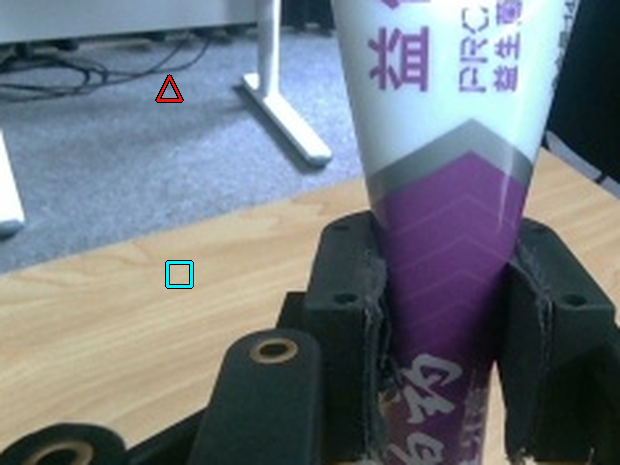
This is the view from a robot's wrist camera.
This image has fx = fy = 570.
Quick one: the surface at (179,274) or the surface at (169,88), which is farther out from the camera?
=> the surface at (169,88)
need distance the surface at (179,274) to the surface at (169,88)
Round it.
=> ~156 cm
